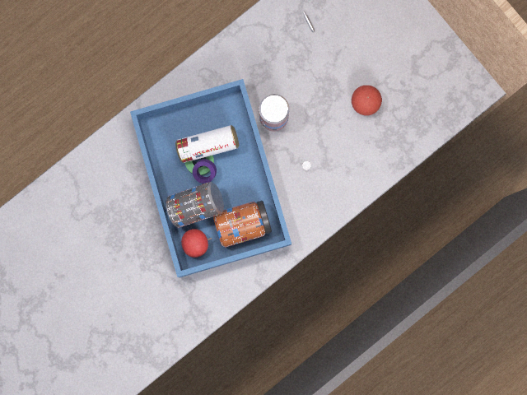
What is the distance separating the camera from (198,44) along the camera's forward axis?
3.478m

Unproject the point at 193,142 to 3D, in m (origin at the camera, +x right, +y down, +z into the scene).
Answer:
(-0.155, -0.120, 2.566)

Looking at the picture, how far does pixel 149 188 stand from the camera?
8.645 feet

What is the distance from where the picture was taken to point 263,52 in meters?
2.660

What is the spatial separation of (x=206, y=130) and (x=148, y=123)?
0.432 feet

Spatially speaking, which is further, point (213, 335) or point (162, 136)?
point (213, 335)

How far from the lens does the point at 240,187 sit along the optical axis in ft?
8.634

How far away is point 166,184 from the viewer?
2633mm

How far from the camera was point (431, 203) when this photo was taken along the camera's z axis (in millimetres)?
3437

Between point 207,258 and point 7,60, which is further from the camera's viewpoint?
point 7,60

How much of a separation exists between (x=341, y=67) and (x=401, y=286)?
2.714 ft

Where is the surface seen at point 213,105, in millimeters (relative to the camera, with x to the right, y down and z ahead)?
(-113, -208, 2647)

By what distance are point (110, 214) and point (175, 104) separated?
0.289 metres

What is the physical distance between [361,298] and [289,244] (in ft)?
2.934

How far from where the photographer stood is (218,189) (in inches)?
101.17

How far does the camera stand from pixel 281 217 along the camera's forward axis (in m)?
2.554

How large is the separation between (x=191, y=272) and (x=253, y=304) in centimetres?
89.2

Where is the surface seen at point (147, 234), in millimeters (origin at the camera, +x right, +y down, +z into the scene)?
(-260, 82, 2627)

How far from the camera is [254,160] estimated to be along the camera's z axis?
263.7 centimetres

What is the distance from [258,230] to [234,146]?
0.638 ft

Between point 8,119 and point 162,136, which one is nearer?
point 162,136
